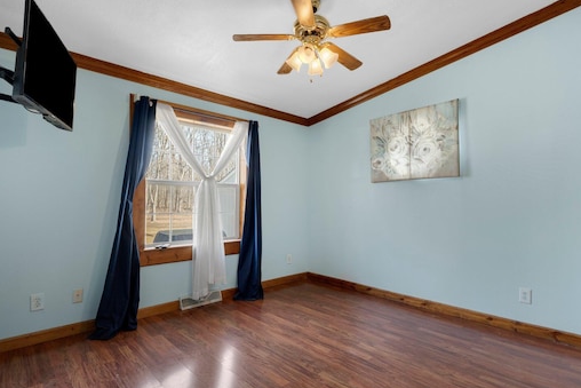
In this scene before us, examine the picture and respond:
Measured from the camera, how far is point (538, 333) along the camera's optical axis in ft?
7.26

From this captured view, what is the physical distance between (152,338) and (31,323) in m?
0.92

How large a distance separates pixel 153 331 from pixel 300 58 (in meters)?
2.64

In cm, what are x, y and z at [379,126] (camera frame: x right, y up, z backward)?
(108, 81, -341)

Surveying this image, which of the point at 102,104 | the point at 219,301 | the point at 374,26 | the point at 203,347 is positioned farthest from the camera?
the point at 219,301

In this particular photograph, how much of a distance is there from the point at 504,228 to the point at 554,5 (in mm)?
1819

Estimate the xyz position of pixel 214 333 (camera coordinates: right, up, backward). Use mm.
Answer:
(-666, -1240, -2482)

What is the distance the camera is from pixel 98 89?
2721 mm

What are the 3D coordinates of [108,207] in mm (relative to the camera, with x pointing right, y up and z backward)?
(-1689, -137, -2707)

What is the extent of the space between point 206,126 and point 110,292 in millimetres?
2013

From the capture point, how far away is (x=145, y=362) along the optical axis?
2.03m

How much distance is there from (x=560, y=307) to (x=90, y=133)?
4234 millimetres

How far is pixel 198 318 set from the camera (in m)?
2.82

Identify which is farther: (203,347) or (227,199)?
(227,199)

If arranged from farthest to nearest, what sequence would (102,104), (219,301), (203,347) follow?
(219,301) > (102,104) > (203,347)

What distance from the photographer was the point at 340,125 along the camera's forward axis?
3.98 meters

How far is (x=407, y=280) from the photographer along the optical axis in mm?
3103

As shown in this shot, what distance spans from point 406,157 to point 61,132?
10.8 ft

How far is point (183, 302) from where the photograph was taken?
10.1 ft

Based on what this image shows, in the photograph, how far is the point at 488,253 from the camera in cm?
252

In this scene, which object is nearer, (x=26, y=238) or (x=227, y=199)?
(x=26, y=238)

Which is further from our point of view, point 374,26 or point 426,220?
point 426,220

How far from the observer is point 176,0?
6.81ft
